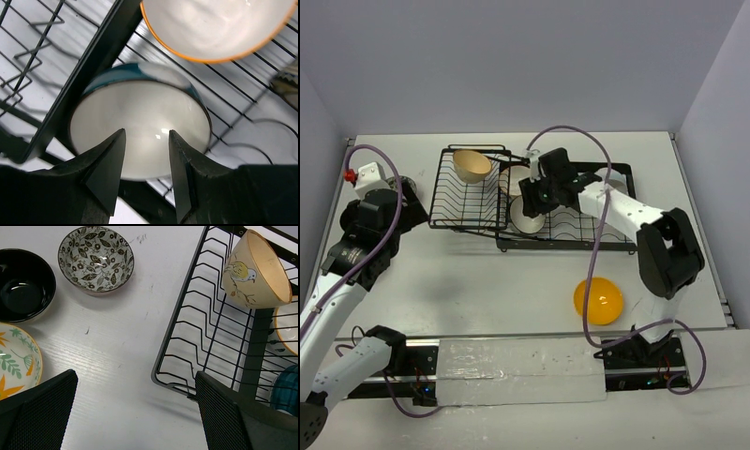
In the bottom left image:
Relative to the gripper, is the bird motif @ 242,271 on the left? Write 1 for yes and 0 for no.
0
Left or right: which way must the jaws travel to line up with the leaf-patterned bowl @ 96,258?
left
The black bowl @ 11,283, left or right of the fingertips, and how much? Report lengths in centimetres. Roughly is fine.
left 20
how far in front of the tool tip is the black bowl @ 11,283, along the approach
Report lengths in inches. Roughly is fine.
9
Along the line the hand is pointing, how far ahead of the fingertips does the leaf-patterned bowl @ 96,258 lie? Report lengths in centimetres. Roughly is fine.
29
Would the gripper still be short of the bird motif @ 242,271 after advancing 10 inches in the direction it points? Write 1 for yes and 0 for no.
0
